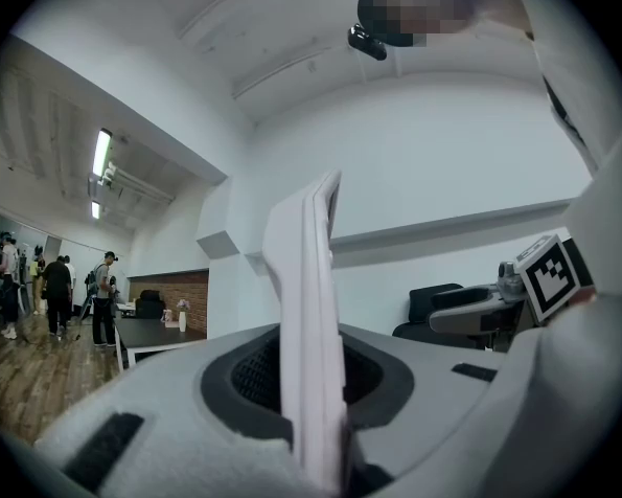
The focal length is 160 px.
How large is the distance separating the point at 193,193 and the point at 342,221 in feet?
7.372

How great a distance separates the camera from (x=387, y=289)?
2.742ft

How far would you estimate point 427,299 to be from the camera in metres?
0.661

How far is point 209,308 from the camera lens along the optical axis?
1116mm

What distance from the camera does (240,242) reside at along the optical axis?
1107 millimetres

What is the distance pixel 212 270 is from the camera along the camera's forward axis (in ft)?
3.902

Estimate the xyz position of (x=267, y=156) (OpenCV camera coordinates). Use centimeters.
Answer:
(-39.8, -85.6, 129.0)

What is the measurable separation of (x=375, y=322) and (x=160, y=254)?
308.0cm

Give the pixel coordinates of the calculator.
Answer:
[307,315]

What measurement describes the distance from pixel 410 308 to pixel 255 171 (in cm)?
153.9

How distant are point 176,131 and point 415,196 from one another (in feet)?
5.100

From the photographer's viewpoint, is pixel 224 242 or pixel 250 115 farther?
pixel 250 115

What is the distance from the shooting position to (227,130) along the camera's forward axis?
115.7 cm

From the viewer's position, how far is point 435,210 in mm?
674

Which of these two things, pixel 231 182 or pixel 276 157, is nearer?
pixel 231 182

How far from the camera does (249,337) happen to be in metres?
0.083

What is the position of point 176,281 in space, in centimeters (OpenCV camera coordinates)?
(-193.9, 49.4, 181.8)

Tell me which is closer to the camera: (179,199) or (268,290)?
(268,290)
